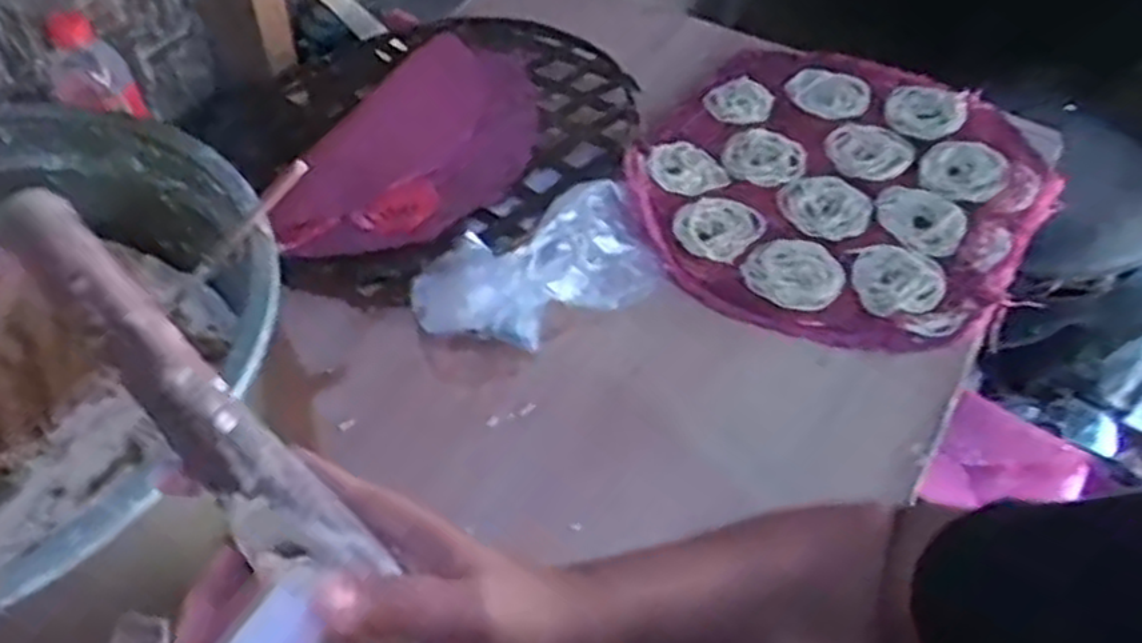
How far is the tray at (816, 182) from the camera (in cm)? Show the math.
Edge pixels: (633, 144), (1026, 253)
Physical size ≈ 36.5 cm
Size in the image = √((1026 - 633)² + (253 - 144)²) = 408 px
Focal length ≈ 920 px
Distance = focal length · physical size / size in the image = 920 · 36.5 / 408 = 82.3 cm
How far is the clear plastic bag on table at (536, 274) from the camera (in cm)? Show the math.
Edge pixels: (422, 330), (636, 227)
Physical size ≈ 18.6 cm
Size in the image = √((636 - 422)² + (330 - 227)²) = 237 px
Distance = focal length · physical size / size in the image = 920 · 18.6 / 237 = 72.2 cm
